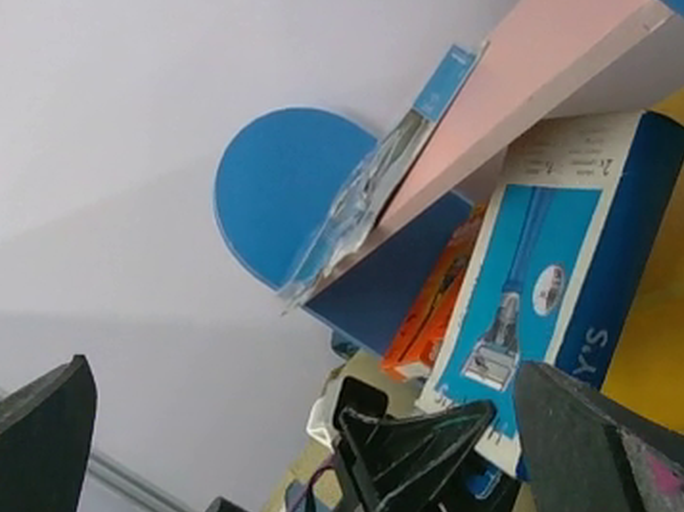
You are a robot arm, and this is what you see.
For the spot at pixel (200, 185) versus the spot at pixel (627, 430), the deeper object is the spot at pixel (200, 185).
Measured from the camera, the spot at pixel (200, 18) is 0.778 m away.
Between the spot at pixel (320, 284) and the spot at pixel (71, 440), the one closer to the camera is the spot at pixel (71, 440).
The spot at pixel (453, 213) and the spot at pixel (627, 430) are 0.691 m apart.
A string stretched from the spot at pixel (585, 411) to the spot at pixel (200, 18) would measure 0.739 m.
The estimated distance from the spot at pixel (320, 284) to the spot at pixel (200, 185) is 0.315 m.
